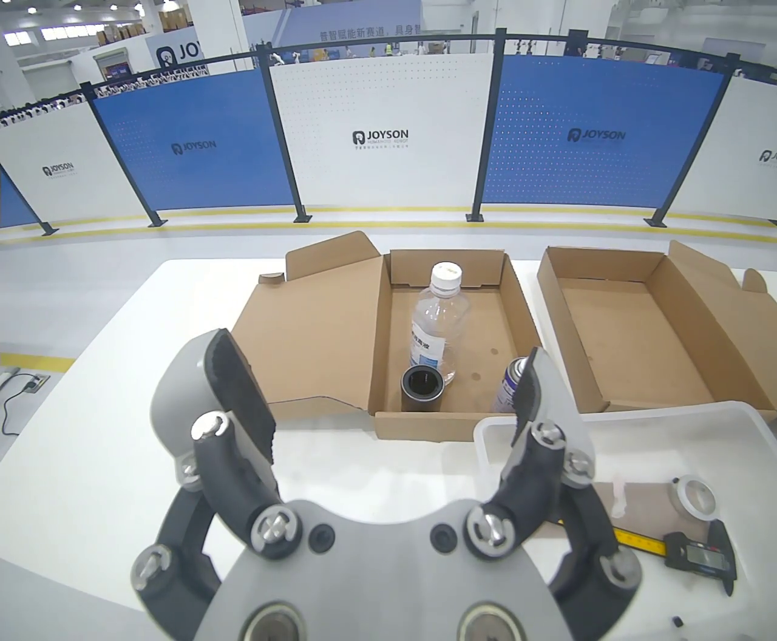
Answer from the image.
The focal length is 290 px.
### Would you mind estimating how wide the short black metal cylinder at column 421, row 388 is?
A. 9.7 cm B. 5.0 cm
B

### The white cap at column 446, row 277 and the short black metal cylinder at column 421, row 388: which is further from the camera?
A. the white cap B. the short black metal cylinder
B

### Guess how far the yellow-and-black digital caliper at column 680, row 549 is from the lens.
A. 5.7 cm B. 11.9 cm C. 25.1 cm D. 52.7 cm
C

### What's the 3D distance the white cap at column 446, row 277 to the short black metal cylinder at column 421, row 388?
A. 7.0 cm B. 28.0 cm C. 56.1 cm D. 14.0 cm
D

